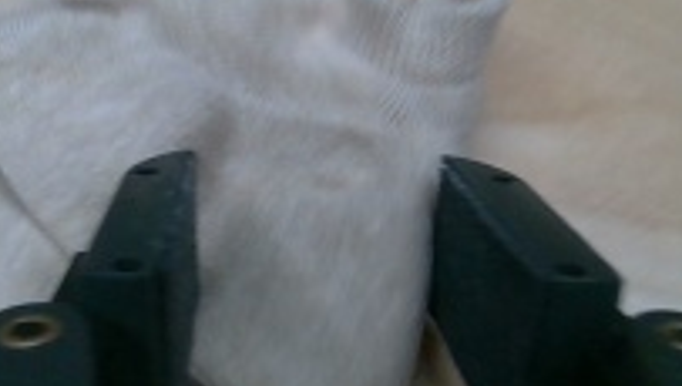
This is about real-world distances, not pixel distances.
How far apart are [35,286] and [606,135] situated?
0.316ft

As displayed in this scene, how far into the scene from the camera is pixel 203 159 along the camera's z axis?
0.357ft

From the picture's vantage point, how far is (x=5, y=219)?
106mm

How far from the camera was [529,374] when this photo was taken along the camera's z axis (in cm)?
7.6

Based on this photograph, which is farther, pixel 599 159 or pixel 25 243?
pixel 599 159

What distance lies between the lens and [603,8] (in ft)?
0.47

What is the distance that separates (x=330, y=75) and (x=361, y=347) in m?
0.04

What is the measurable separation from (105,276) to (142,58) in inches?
2.51

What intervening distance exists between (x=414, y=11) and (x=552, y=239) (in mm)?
53

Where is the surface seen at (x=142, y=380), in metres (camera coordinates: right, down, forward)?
(-0.020, 0.019, 0.070)

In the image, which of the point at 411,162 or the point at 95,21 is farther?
the point at 95,21

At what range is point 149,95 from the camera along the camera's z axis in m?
0.12

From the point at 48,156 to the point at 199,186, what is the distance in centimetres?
2.6

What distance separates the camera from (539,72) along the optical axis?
13.6 cm

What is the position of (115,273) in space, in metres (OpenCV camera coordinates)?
(-0.022, 0.008, 0.069)

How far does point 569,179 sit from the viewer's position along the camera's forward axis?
12.6 cm

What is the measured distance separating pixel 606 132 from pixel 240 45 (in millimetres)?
64

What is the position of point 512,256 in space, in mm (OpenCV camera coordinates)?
(18, 7, 78)

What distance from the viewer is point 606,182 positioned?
0.13 meters

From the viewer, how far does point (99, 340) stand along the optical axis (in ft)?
0.23
